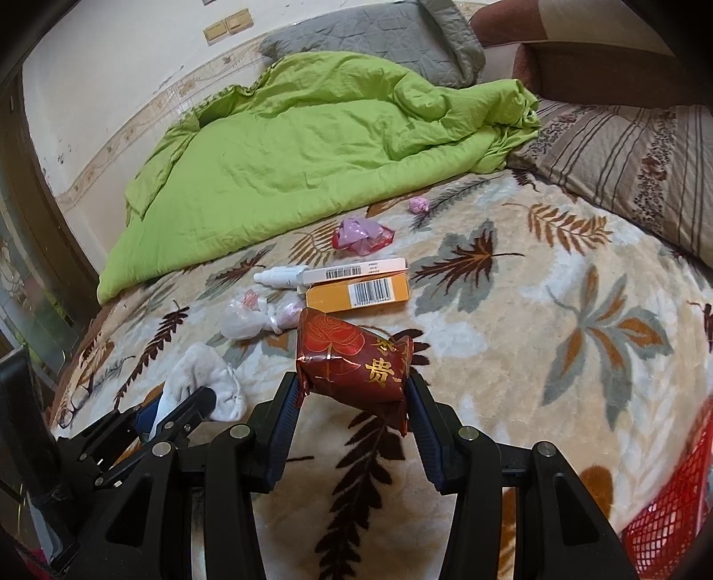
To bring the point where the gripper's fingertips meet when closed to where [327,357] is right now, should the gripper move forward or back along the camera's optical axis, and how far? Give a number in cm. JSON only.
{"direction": "back", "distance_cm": 2.0}

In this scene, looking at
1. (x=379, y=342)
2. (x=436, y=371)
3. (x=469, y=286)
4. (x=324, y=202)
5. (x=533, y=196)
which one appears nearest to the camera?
(x=379, y=342)

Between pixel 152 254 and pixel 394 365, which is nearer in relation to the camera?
pixel 394 365

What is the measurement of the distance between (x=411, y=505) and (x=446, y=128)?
60.3 cm

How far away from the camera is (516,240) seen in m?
0.29

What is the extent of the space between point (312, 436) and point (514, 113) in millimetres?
632

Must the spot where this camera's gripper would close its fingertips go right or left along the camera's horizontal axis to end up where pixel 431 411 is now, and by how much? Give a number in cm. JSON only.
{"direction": "right", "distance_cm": 2.7}

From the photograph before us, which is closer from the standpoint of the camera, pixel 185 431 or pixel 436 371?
pixel 185 431

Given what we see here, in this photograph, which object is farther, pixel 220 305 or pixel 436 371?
pixel 220 305

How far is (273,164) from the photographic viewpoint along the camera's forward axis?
534 millimetres

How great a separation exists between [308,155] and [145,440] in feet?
1.94

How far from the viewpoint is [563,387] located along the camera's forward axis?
14.7 centimetres

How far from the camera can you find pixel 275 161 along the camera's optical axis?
0.54 m

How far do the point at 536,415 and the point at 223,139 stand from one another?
0.81 m

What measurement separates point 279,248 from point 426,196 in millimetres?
285

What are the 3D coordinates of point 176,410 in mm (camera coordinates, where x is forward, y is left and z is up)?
(143, 114, -66)

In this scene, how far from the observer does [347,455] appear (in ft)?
0.56

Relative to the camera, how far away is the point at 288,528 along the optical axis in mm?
138

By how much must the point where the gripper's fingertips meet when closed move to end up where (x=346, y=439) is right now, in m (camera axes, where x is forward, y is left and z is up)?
(0.051, 0.005, -0.056)

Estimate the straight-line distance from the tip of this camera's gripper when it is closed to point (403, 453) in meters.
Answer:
0.07

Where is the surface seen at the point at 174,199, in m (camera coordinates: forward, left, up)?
(0.540, 0.441, 0.272)

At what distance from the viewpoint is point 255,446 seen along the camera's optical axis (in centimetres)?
7.2

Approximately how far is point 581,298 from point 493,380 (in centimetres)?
12.9

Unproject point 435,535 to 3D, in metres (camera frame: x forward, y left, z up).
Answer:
(0.114, -0.049, -0.132)

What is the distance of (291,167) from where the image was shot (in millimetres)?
530

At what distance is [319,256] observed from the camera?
40.6cm

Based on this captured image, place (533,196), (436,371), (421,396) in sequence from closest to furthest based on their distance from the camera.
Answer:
(421,396) < (436,371) < (533,196)
